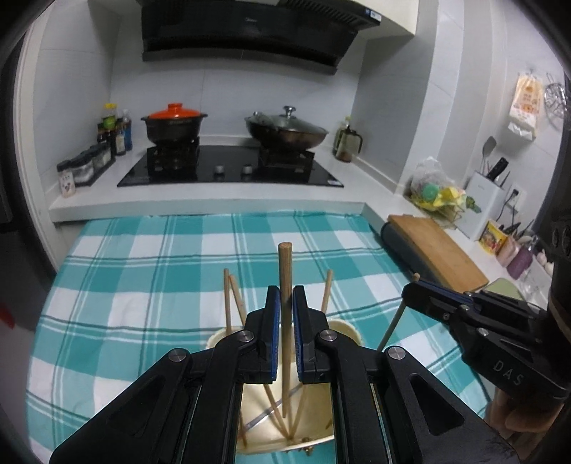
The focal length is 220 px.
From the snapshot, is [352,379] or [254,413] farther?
[254,413]

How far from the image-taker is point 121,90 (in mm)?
640

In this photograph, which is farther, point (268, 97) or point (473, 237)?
point (268, 97)

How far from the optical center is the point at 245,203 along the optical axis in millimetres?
569

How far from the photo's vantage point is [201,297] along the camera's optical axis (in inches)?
14.16

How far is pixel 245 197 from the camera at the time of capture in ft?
1.857

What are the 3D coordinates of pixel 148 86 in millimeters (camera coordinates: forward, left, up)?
(689, 613, 679)

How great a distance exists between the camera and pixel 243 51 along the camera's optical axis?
669 millimetres

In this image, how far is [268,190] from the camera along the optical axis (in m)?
0.619

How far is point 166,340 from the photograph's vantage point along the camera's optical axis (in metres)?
0.279

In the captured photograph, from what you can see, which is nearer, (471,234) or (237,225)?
(237,225)

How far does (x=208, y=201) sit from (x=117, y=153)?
62.8 centimetres

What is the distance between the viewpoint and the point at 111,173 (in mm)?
582

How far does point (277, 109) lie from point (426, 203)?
31.07 inches

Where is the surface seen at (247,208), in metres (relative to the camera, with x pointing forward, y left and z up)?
(0.579, 0.097, 0.073)

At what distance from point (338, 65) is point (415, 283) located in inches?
46.19

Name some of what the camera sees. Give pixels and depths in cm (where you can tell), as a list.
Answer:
- checked cloth (142, 271): 37.3 cm
- hob (232, 171): 68.0 cm
- cream utensil cup (342, 329)
- wooden cutting board (439, 250): 47.8 cm

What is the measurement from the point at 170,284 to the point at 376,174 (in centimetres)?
89.4
